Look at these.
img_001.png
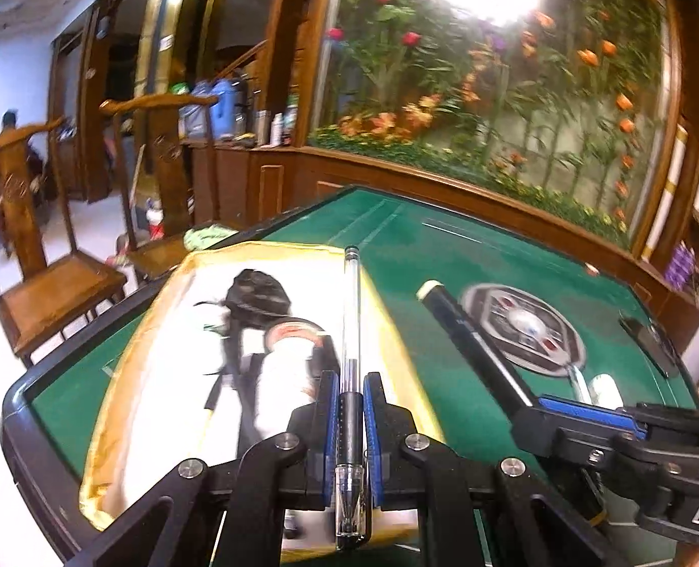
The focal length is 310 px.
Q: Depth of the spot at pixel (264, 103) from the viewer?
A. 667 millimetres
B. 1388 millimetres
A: B.
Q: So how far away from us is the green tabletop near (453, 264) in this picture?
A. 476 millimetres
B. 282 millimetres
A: A.
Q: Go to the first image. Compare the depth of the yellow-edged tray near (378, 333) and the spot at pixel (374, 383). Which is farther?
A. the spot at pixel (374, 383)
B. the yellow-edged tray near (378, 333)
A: B.
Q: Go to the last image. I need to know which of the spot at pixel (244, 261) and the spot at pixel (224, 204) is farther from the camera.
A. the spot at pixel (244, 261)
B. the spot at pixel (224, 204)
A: B.
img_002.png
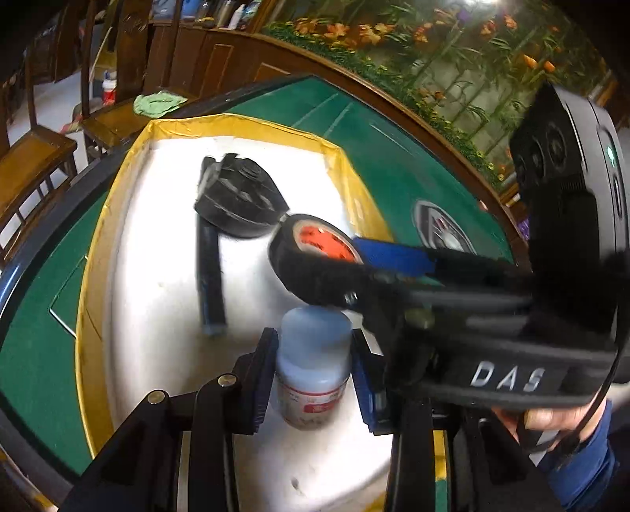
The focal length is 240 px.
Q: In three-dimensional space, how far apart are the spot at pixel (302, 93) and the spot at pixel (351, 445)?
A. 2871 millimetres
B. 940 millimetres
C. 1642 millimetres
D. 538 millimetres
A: D.
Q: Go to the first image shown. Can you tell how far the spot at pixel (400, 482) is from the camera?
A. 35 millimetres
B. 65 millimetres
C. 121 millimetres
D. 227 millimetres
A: B.
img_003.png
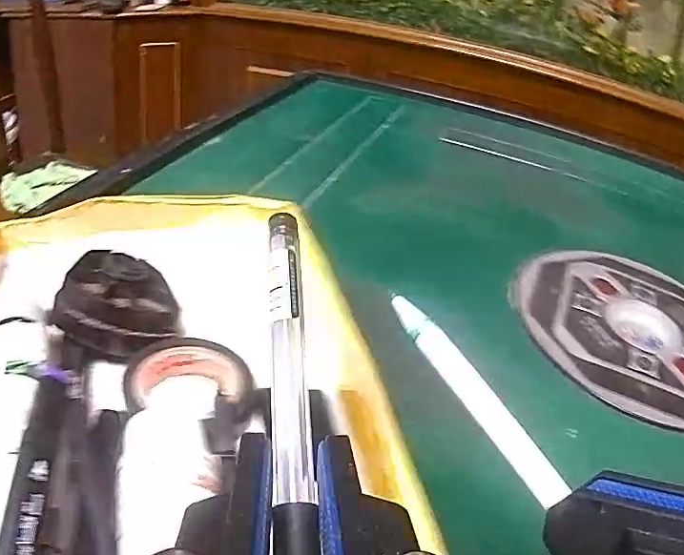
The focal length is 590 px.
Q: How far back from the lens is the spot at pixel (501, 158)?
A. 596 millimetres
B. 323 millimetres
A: A.
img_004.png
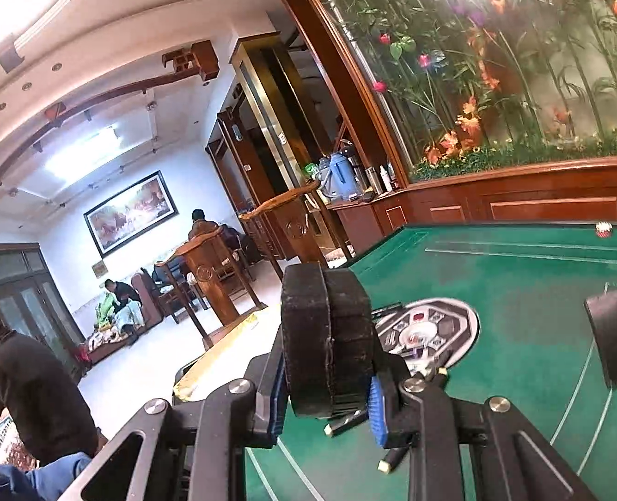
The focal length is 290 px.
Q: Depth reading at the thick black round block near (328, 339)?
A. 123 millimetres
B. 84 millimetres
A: B.
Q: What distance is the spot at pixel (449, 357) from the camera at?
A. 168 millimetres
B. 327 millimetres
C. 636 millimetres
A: B.
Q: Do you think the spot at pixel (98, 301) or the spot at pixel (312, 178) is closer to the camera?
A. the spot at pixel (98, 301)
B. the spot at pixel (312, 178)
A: B.
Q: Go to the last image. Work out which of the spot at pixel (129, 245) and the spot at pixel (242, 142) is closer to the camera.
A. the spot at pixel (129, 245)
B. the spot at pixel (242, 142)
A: B.
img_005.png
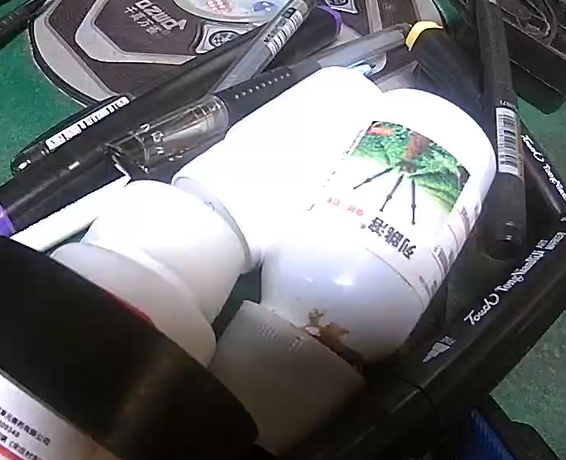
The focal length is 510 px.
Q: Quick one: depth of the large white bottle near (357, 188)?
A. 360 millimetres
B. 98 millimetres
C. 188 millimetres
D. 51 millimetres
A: B.
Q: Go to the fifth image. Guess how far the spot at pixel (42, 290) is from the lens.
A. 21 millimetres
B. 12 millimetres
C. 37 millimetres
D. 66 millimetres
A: D.
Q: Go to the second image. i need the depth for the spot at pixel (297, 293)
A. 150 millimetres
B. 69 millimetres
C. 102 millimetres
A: C.
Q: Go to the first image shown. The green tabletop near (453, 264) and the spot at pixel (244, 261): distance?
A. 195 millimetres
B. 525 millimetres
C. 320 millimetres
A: C.
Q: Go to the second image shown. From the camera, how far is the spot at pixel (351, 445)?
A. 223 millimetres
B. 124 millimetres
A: B.
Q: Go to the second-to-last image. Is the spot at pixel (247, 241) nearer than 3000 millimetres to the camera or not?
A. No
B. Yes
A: A.
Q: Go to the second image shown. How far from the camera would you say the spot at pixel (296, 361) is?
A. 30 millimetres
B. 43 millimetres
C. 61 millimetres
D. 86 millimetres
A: D.
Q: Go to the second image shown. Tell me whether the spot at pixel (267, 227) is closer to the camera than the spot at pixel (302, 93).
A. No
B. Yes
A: B.
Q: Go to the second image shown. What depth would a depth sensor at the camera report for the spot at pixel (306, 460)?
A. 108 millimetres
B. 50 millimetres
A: A.
